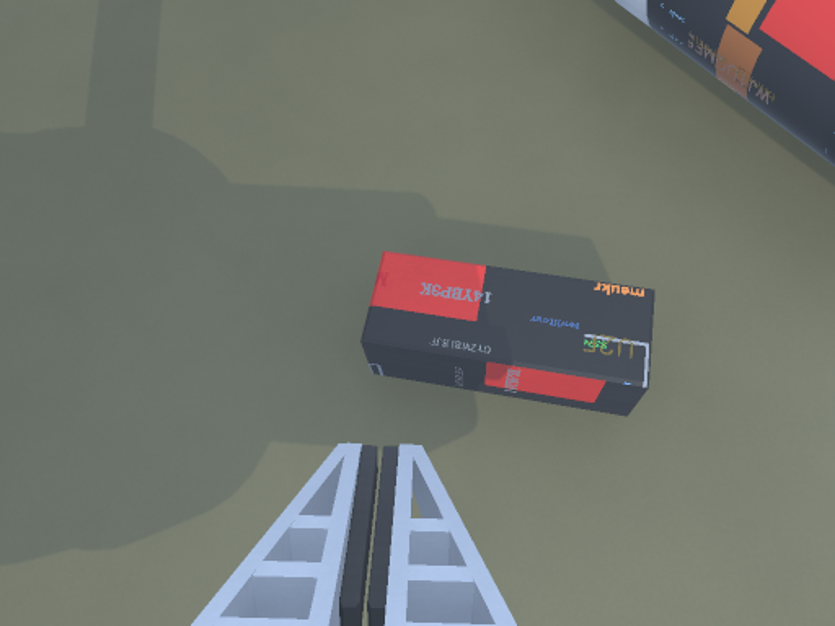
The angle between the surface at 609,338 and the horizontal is 0 degrees.
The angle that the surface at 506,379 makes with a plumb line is 0 degrees.
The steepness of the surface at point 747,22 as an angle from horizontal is 83 degrees.
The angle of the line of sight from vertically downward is 25 degrees.
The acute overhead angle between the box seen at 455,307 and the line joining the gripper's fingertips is 10 degrees.
